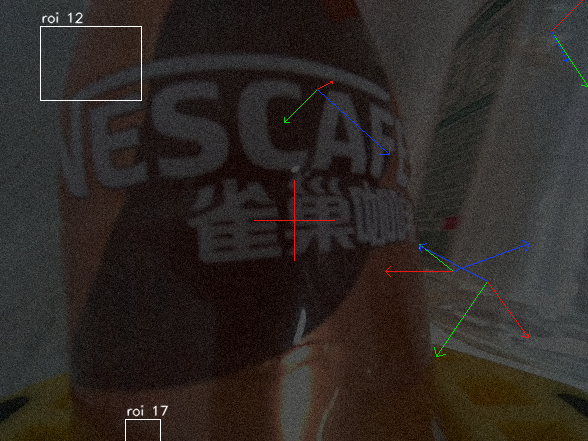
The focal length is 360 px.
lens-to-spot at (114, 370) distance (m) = 0.049
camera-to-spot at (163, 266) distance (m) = 0.049
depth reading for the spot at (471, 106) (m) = 0.089
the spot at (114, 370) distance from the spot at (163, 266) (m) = 0.016
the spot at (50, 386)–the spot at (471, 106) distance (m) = 0.109
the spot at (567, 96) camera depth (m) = 0.127
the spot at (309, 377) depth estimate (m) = 0.048
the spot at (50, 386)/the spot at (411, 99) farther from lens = spot at (411, 99)
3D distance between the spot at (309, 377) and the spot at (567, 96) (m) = 0.141
